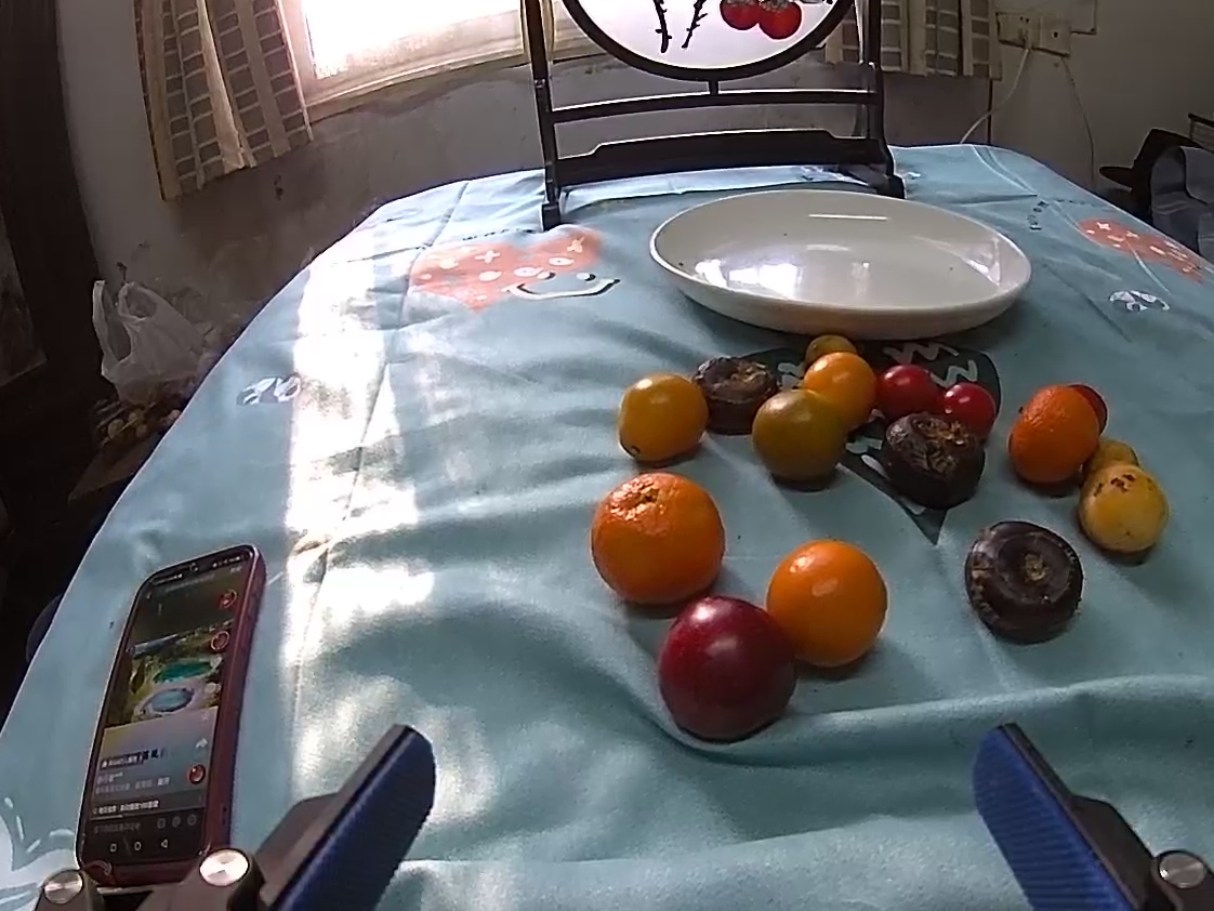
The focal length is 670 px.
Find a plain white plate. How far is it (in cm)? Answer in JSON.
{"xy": [840, 260], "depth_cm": 45.2}
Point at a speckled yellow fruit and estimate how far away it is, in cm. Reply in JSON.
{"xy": [1121, 506], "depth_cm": 22.0}
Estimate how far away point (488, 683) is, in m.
0.210
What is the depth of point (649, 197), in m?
0.610
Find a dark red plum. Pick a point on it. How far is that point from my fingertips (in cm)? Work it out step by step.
Where the fingertips would meet: pixel (699, 712), depth ≈ 13.1 cm
Dark red plum: pixel (726, 665), depth ≈ 17.7 cm
Ahead = object depth - fingertip depth = 17.7 - 13.1 = 4.6 cm
Right of the fingertips ≈ 0.7 cm
Down from the fingertips ≈ -0.1 cm
Distance = sqrt(ahead^2 + right^2 + down^2) = sqrt(4.6^2 + 0.7^2 + (-0.1)^2) = 4.7 cm
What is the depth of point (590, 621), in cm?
22.5
